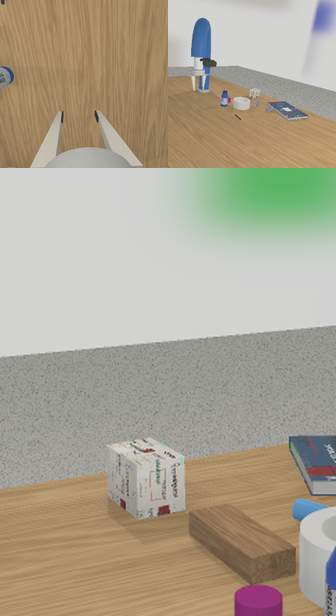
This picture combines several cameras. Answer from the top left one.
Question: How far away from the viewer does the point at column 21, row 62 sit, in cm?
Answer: Approximately 25.6 centimeters

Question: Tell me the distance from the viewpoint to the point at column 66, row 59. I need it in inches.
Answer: Approximately 10.4 inches

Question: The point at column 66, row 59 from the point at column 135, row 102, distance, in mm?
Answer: Approximately 190 millimeters

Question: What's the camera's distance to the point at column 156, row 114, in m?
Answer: Approximately 0.317 meters

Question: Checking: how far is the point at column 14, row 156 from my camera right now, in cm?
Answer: Approximately 32.3 centimeters

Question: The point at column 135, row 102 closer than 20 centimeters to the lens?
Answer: No

